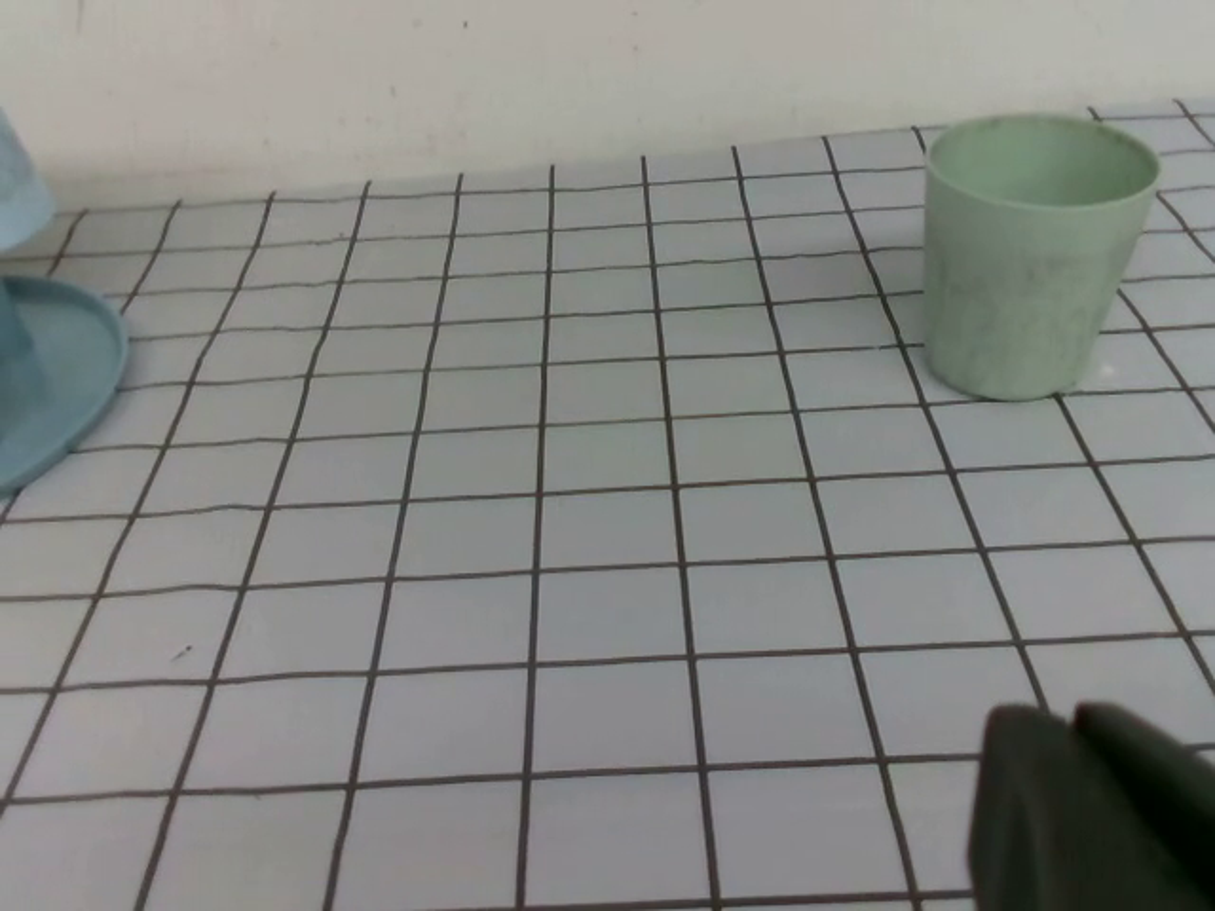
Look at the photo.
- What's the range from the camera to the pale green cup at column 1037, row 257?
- around 366 mm
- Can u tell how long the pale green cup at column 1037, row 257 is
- around 100 mm
